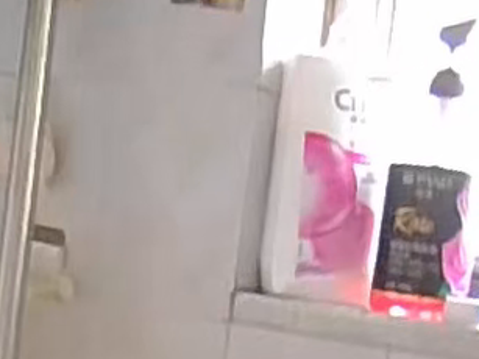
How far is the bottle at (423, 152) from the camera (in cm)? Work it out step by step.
Opposite edges: (455, 23), (416, 319)
Actual size: about 24.3 cm
Size in pixels = sqrt((455 - 416)^2 + (319 - 23)^2) = 299 px
Focal length: about 1040 px
Distance = focal length * actual size / size in pixels = 1040 * 24.3 / 299 = 84.5 cm
